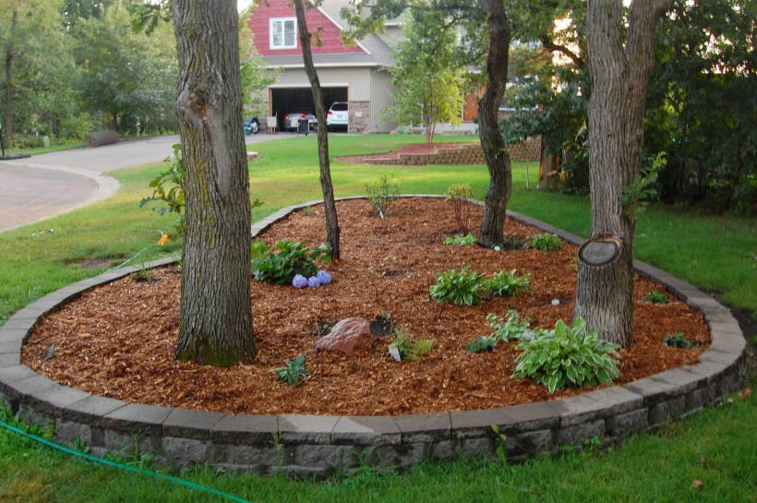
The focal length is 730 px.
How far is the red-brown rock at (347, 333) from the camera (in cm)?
461.7
